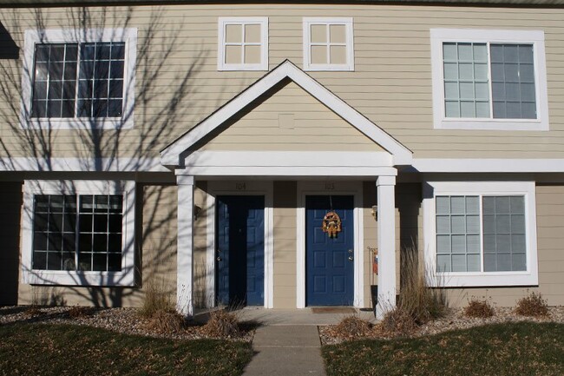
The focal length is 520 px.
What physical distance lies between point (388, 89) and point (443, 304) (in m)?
4.41

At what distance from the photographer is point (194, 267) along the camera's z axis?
10391mm

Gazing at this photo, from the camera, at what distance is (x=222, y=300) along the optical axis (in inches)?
414

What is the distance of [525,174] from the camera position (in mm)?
10617

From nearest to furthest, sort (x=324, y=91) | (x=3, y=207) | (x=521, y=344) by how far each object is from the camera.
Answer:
(x=521, y=344)
(x=324, y=91)
(x=3, y=207)

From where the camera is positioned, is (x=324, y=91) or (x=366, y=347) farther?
(x=324, y=91)

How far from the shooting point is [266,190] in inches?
416

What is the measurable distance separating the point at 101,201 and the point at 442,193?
6.94 meters

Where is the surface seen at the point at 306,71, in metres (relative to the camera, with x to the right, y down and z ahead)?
(0.50, -2.35, 10.48)

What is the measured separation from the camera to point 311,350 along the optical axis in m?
7.74

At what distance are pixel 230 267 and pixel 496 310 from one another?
5.32 meters

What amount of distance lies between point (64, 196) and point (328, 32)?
635cm

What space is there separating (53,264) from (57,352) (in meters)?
3.56

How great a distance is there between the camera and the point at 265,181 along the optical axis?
1061 centimetres

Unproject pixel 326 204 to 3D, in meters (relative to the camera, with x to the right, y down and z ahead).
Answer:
(0.92, 0.34, 10.70)

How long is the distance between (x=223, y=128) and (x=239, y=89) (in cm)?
161

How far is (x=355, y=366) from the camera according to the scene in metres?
6.88

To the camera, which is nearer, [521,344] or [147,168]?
[521,344]

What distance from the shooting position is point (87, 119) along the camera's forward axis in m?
10.5

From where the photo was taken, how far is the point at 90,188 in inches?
414

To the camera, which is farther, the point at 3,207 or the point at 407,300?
the point at 3,207

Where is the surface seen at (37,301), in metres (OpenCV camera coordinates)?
(-4.94, 2.30, 10.48)

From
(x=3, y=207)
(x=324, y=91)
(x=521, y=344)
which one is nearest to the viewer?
(x=521, y=344)
